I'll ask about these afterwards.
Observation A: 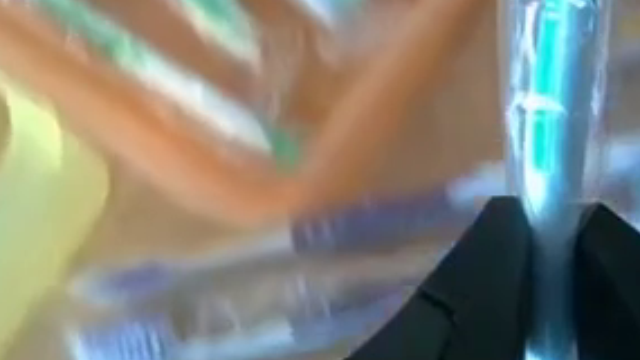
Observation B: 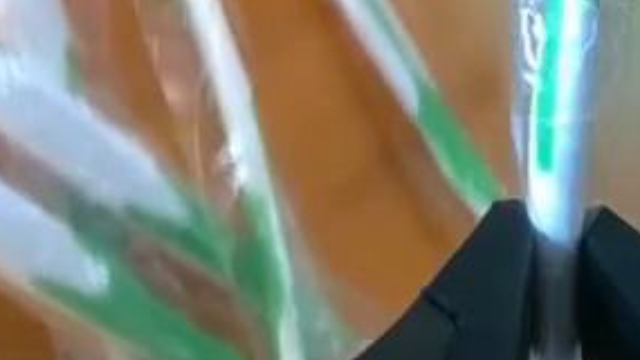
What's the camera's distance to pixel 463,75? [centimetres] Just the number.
19.9
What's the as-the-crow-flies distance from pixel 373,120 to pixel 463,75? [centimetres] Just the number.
3.2
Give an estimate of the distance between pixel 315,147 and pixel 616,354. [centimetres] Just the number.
11.5
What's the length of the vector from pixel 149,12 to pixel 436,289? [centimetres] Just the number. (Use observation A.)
20.0
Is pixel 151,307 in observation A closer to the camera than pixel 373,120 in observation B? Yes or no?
no
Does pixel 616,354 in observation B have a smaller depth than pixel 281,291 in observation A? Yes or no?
yes
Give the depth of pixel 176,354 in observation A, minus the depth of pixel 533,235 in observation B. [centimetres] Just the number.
14.0
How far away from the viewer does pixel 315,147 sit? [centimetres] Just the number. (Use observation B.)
18.0
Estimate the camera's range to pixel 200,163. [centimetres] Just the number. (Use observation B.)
16.6
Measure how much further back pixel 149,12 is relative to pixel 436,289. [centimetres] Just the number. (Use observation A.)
17.6
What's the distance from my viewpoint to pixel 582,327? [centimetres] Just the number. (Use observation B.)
8.6
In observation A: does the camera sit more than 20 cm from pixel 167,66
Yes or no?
yes
